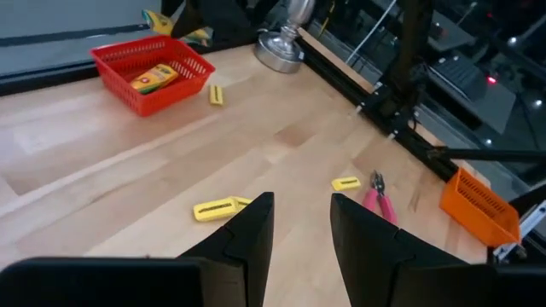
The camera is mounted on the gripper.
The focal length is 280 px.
How much distance separates the camera from point (276, 169)? (in centimetres) A rough figure will do. Format: JSON
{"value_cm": 48}

Work out how far point (133, 164) is from the camera's viewpoint. (in centimetres) A rough figure will do. Format: JSON
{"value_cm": 37}

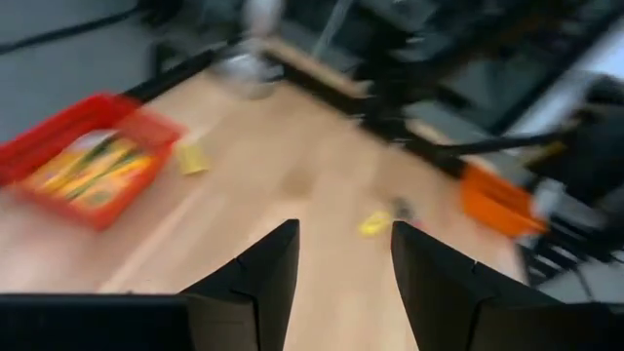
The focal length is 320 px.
How much distance separates the camera from point (520, 27)? (in centimetres) A rough figure will do. Format: JSON
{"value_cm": 45}

Work out how far point (470, 97) is from the camera's viewpoint. (in centimetres) A rough figure will do. Format: JSON
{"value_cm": 102}

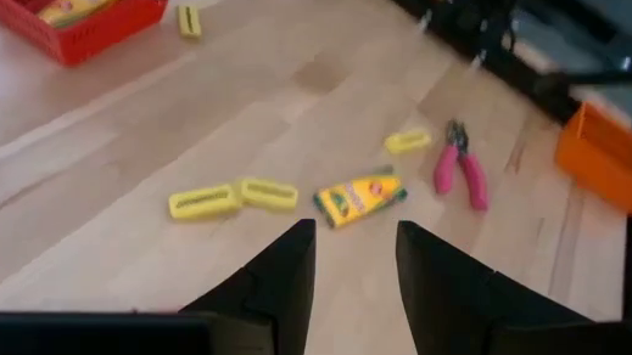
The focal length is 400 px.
How much distance separates the camera from point (421, 332)? (in centimetres) A rough figure will do. Format: JSON
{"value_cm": 9}

Work out how far point (290, 12) is from the camera's viewpoint. (in centimetres) A rough figure will do. Format: JSON
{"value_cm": 55}

